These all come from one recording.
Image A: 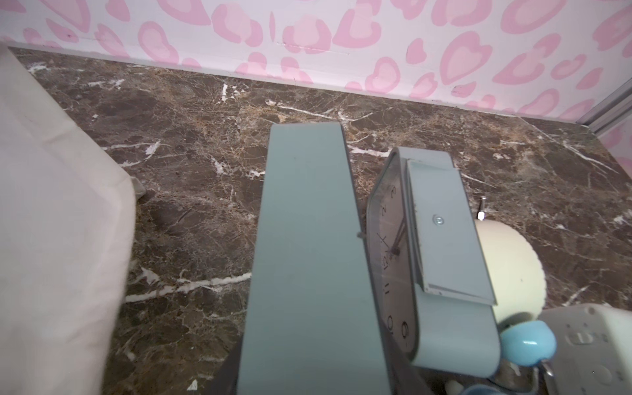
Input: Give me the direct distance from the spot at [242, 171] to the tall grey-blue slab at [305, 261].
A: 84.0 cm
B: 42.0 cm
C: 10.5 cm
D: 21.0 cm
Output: D
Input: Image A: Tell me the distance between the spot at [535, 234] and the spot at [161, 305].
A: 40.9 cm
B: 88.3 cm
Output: A
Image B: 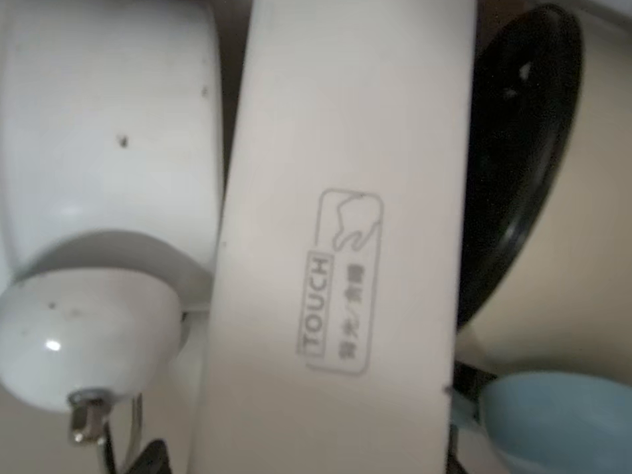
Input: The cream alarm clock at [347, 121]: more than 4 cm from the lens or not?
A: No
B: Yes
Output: B
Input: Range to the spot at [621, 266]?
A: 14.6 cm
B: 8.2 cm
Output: B
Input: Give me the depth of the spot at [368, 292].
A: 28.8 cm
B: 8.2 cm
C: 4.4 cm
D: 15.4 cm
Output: B
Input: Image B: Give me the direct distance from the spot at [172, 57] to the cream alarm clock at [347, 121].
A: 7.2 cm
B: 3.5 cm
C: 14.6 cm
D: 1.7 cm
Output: B
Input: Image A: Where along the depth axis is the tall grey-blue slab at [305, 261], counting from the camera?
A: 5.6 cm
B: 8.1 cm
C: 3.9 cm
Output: B
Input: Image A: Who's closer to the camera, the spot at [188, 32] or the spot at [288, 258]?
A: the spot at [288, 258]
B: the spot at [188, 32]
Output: A
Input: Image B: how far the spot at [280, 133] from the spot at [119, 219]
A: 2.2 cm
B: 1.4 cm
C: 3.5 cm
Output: C
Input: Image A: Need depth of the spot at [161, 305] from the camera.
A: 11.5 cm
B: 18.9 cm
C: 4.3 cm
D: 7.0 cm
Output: B
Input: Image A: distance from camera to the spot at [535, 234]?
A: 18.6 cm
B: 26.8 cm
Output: B
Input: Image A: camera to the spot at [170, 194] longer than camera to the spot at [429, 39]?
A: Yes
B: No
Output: B
